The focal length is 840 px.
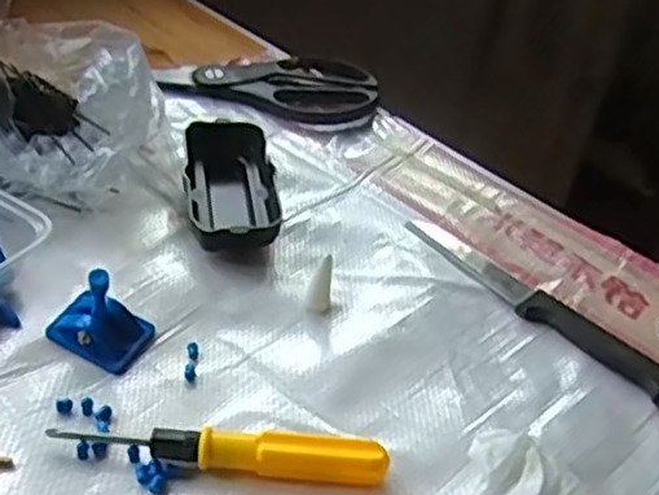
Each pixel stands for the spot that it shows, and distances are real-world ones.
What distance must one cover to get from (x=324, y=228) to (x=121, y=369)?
0.162m

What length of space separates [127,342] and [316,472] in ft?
0.384

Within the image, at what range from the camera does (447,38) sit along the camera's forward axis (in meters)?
1.658

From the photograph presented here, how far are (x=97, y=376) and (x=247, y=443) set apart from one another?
88mm

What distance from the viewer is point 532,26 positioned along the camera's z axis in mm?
1613

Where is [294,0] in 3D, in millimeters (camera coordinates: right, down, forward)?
(-70, -493, 1689)

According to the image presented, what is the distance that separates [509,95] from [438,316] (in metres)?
1.323

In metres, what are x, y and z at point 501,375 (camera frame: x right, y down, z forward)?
(0.086, 0.064, 0.430)

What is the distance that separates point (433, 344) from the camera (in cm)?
44.2

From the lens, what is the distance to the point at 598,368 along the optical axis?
0.442 m

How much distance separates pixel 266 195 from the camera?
0.513m

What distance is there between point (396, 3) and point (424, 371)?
1.340 meters

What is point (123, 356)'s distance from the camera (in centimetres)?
40.5

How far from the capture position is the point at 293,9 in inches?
66.97

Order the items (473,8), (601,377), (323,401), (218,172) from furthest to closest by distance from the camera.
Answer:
(473,8), (218,172), (601,377), (323,401)

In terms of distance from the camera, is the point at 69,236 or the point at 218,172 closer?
the point at 69,236

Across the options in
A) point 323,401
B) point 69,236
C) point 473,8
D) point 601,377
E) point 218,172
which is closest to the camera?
point 323,401

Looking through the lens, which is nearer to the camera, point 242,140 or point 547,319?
point 547,319

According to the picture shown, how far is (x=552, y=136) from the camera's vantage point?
175.1cm

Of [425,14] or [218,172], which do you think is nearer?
[218,172]

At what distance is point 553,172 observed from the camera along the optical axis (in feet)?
5.875

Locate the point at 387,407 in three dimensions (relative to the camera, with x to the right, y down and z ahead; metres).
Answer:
(0.027, 0.076, 0.401)

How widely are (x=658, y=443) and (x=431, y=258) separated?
0.156 m
